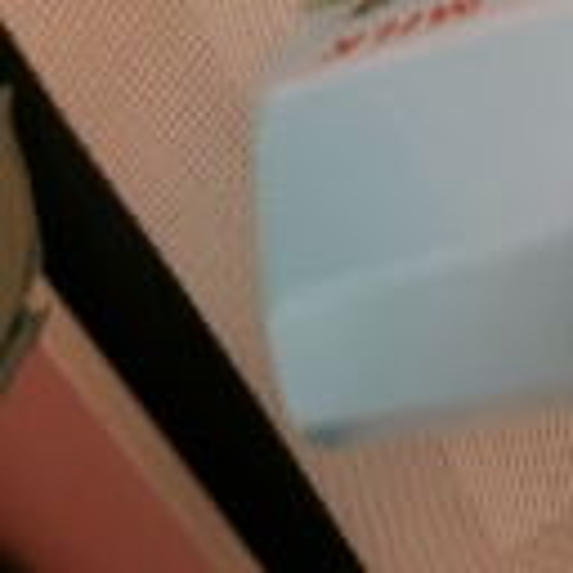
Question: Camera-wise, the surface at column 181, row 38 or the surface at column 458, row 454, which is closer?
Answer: The surface at column 181, row 38, by the look of it.

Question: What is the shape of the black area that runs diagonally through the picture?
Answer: A long, straight band

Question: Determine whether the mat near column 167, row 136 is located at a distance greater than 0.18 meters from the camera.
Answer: no

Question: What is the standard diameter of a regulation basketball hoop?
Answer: A regulation basketball hoop has an inner diameter of 18 inches, or about 45.7 cm.

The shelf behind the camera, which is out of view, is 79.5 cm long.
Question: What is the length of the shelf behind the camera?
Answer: The shelf behind the camera is 79.5 cm long.

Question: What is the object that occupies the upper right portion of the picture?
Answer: The object in the upper right portion is a carton labelled as milk.

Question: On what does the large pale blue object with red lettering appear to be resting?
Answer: The pale blue object appears to be resting on a beige woven surface that resembles a mat.

